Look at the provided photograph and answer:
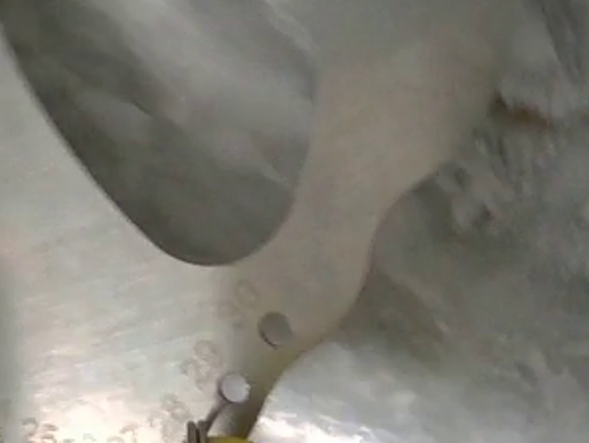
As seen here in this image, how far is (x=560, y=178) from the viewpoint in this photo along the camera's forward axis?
4.35 inches

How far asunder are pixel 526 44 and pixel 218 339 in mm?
63

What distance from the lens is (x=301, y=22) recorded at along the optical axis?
113 mm

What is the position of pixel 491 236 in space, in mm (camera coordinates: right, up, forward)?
(27, -2, 114)

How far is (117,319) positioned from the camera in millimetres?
127

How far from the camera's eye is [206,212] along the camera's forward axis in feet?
0.402

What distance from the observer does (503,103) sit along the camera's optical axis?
110mm

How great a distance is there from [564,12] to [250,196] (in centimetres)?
5.1

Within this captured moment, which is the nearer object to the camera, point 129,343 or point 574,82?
point 574,82

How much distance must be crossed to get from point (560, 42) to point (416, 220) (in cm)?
3.1

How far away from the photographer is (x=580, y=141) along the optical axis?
4.30 inches

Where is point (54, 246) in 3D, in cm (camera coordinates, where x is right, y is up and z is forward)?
(-4.1, -0.4, 12.8)

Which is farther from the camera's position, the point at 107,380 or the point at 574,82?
the point at 107,380

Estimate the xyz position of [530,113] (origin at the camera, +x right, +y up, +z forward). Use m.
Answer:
(0.032, 0.015, 0.109)

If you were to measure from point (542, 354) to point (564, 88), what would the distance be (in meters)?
0.038

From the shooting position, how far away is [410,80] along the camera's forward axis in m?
0.110

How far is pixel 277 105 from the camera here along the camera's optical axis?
11.6cm

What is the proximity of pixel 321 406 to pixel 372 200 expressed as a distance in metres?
0.035

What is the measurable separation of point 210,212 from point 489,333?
0.148ft

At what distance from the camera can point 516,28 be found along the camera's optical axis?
107mm
